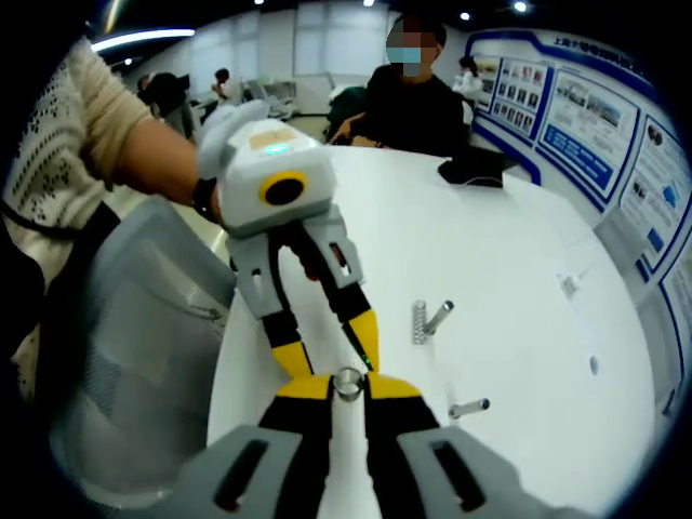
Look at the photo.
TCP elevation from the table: 98 mm
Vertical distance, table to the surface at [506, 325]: 0 mm
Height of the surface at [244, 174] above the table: 187 mm
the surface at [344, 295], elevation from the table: 104 mm
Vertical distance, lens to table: 234 mm
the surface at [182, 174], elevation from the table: 149 mm
